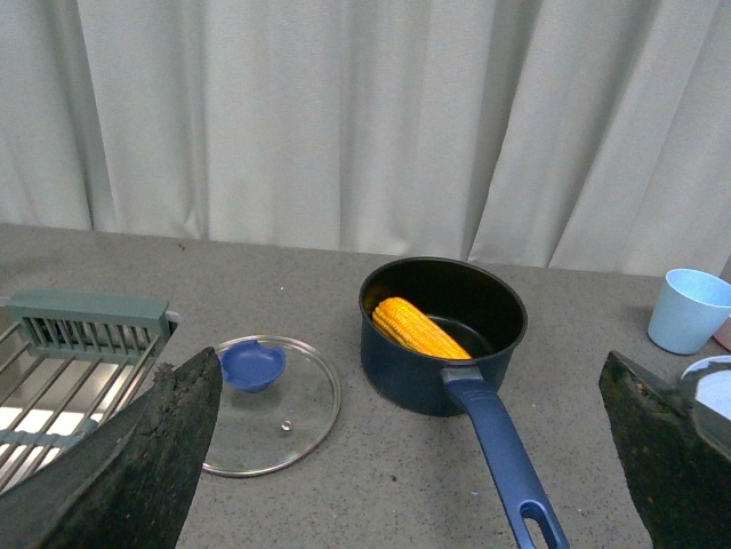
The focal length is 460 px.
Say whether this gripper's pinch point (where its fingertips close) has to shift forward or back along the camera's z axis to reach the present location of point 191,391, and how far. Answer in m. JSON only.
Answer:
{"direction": "back", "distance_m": 0.020}

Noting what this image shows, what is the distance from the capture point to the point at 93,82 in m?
0.58

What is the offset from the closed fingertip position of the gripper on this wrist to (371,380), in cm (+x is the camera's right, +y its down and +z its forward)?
(-0.4, 8.6, 38.2)

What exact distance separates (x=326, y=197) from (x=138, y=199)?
28.7 cm

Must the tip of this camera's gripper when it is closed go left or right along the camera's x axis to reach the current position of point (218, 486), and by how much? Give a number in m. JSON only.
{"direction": "left", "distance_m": 0.134}

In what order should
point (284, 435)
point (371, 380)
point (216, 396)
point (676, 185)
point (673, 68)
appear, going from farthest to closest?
1. point (676, 185)
2. point (673, 68)
3. point (371, 380)
4. point (284, 435)
5. point (216, 396)

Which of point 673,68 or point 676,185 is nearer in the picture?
point 673,68

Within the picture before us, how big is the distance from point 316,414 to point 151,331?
0.865ft

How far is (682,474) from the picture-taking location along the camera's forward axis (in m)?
0.07

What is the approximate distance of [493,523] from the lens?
36.8 cm

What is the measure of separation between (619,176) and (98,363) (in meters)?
0.73

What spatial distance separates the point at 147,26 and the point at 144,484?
644 millimetres

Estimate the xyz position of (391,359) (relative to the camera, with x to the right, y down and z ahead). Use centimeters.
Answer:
(2.4, 7.4, 43.6)

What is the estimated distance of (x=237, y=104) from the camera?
0.60 m

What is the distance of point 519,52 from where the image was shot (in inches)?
21.90

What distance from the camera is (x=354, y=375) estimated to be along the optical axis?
49.7 centimetres

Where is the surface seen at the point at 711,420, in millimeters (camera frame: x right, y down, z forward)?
(57, 23, 74)

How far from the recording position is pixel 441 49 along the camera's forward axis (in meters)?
0.55

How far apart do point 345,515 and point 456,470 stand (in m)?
0.11

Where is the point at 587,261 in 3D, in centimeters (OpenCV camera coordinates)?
(34.5, -3.2, 70.5)

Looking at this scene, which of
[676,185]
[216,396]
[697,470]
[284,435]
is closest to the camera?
[697,470]

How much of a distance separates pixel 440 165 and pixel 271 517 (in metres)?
0.47

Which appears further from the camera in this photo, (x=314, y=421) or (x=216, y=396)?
(x=314, y=421)

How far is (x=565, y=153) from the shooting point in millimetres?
622

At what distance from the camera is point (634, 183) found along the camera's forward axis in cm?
61.6

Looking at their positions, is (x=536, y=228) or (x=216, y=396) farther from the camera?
(x=536, y=228)

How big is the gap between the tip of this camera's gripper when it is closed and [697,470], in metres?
0.05
